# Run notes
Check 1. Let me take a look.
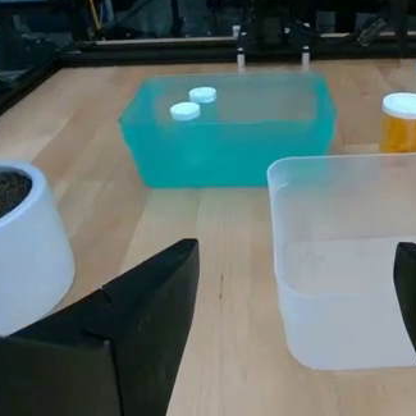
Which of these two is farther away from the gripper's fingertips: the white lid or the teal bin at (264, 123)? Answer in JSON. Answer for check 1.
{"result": "white lid"}

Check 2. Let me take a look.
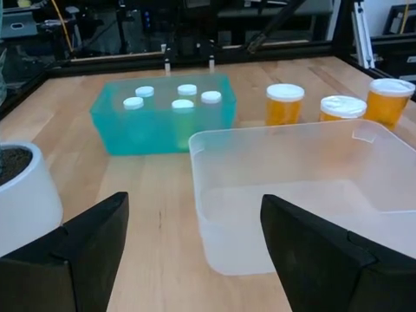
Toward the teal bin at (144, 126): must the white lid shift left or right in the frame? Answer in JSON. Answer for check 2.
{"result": "left"}

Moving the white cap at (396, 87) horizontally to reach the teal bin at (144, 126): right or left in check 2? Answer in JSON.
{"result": "left"}

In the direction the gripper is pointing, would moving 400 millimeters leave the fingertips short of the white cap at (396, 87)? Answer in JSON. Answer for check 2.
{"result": false}

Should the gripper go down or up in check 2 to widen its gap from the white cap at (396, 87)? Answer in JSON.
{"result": "down"}

